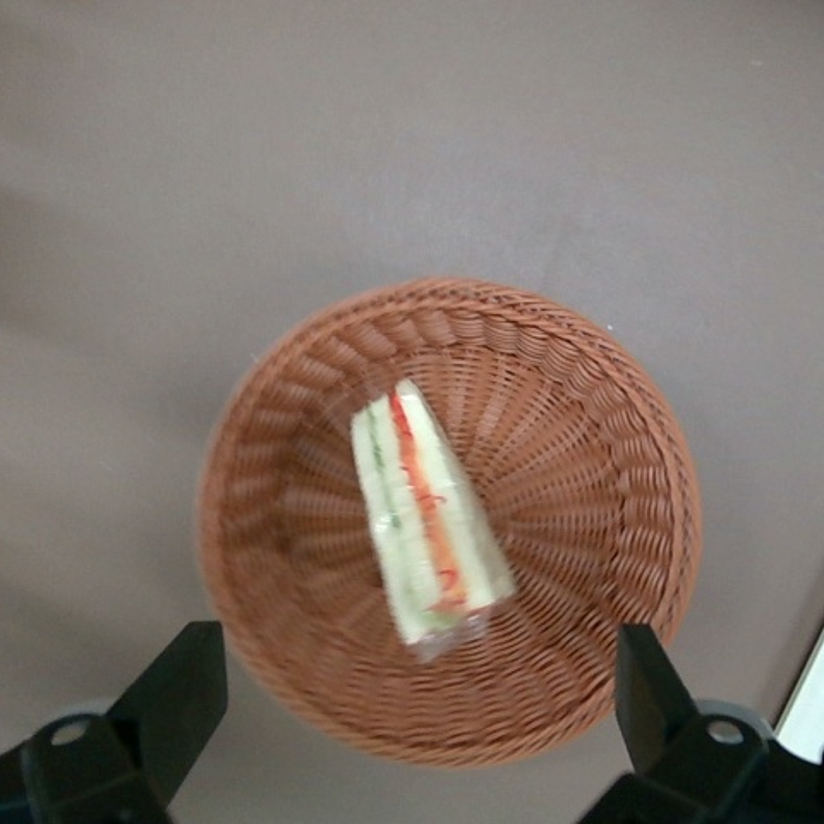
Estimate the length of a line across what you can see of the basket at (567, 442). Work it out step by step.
True size ≈ 28.8 cm
Opposite edges: (290, 708), (604, 333)
Size in pixels = √((604 − 290)² + (708 − 333)²) = 489 px
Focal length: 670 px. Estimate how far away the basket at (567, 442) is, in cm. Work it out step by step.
Distance from the camera = focal length × true size ÷ size in pixels = 670 × 28.8 ÷ 489 = 39.5 cm
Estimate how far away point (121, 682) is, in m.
0.457
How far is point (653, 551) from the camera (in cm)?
40.2
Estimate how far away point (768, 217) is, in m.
0.415
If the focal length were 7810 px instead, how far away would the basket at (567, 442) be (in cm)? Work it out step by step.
Distance from the camera = focal length × true size ÷ size in pixels = 7810 × 28.8 ÷ 489 = 460.0 cm
